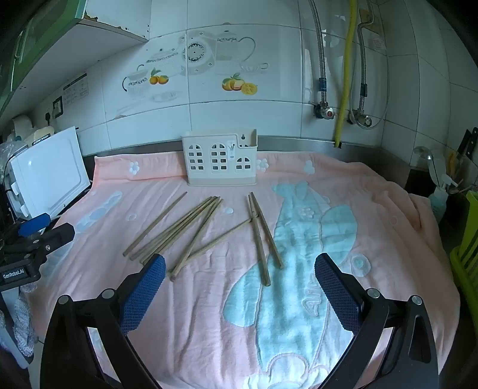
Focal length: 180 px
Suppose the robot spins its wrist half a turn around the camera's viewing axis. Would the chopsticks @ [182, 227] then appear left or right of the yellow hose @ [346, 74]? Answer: right
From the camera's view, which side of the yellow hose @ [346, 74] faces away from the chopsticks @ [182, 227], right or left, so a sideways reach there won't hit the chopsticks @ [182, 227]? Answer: right
